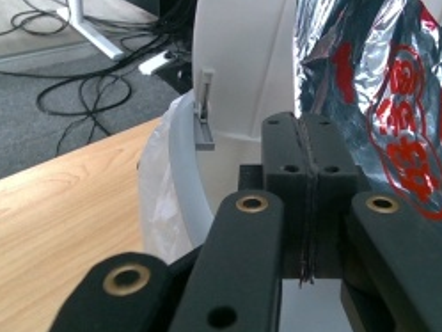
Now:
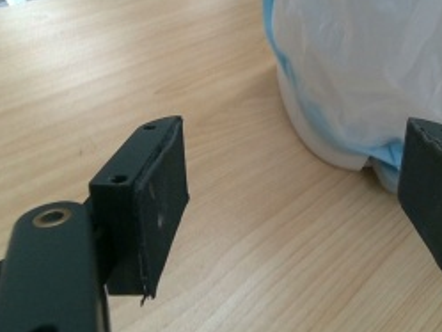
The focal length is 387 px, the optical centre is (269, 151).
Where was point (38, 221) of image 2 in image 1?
on the gripper
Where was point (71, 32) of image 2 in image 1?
out of view
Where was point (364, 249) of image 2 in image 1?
out of view
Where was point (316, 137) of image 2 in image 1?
out of view
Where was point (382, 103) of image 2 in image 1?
out of view
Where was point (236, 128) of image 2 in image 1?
out of view
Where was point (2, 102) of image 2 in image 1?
out of view
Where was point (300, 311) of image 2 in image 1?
out of view
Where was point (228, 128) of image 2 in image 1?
out of view
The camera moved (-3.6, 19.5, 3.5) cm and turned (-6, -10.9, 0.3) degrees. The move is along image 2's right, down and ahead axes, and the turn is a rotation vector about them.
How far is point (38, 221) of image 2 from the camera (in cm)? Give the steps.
Match in image 1: it moves with the camera, so can't triangulate
Depth by eye ~ 7.2 cm
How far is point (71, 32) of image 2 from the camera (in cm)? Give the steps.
Match in image 1: out of view, so can't triangulate
Depth by eye ~ 38.8 cm
